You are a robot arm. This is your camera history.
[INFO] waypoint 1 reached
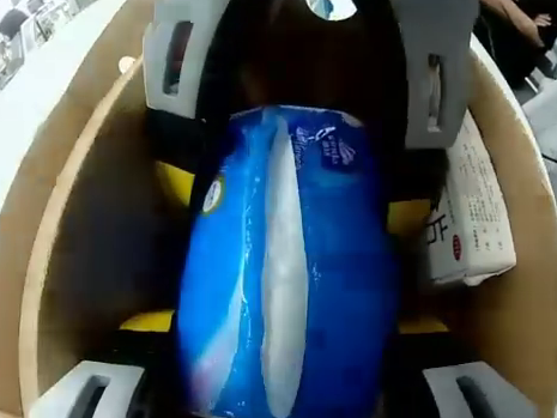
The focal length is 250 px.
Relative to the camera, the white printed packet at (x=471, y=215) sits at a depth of 0.08 m.
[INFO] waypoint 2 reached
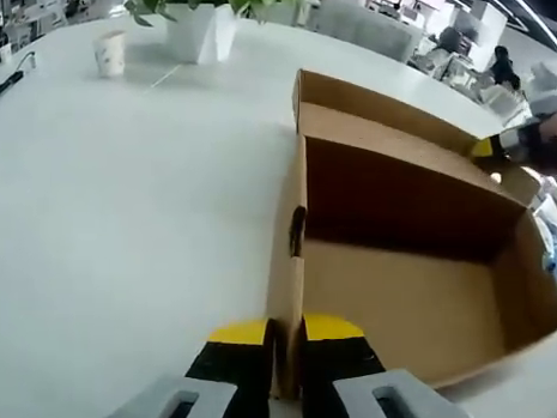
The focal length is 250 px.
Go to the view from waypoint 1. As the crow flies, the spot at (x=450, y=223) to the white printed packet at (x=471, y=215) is 0.01 m.
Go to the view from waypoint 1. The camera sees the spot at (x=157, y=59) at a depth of 0.07 m.
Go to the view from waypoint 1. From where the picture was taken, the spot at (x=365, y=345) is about 0.07 m away.
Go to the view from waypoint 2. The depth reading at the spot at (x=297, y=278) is 0.11 m.
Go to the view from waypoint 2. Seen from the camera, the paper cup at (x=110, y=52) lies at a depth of 0.31 m.
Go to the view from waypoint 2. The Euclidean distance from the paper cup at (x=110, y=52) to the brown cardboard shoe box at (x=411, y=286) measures 0.55 m.
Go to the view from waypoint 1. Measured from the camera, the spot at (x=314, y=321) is 0.07 m away.
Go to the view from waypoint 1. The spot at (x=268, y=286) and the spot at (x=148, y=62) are 0.09 m apart.
